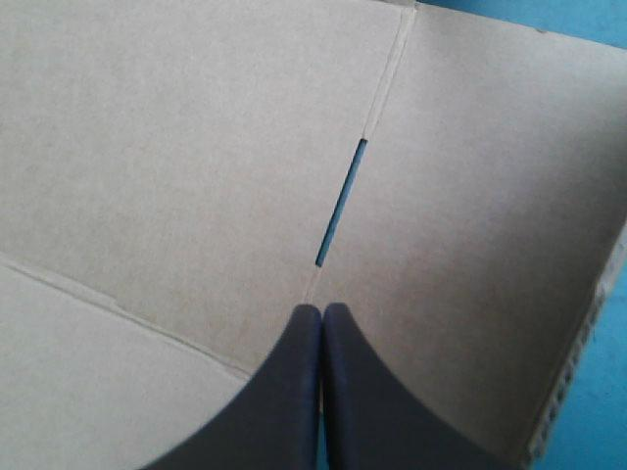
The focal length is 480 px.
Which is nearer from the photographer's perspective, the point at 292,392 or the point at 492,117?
the point at 292,392

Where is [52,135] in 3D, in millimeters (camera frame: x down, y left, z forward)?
(-39, 130, 245)

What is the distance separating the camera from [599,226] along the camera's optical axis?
0.19 metres

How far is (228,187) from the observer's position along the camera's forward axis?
22.5 cm

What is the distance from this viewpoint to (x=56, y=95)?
245 mm

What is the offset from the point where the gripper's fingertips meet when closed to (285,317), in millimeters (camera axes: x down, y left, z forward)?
(16, 14, 97)

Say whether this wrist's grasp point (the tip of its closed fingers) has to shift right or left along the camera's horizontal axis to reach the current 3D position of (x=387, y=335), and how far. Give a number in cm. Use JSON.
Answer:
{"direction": "right", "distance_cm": 3.1}

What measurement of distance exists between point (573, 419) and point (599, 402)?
0.01 metres

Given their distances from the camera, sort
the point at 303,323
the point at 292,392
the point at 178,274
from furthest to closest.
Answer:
the point at 178,274 → the point at 303,323 → the point at 292,392

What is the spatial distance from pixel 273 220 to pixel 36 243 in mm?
125

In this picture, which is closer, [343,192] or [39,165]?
[343,192]

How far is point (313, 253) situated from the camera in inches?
8.53

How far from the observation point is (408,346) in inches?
8.19

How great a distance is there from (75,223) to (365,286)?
5.76 inches

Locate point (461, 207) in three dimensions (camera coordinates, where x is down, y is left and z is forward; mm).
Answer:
(-2, -62, 203)

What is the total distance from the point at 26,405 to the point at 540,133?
266 millimetres

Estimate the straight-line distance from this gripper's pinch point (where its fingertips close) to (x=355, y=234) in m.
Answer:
0.10

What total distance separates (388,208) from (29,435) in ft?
0.67

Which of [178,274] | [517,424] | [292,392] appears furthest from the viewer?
[178,274]

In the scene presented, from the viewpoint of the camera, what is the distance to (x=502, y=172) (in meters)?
0.20

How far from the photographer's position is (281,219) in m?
0.22

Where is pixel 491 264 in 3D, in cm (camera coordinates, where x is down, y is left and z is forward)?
(2.2, -7.4, 20.1)

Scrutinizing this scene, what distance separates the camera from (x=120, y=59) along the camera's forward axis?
23.7 centimetres

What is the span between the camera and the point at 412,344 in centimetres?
20.8

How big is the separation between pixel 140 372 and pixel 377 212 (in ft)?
0.44

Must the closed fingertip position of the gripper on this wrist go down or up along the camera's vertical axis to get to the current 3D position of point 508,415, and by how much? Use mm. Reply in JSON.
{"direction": "down", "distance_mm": 51}

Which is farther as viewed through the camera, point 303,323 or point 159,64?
point 159,64
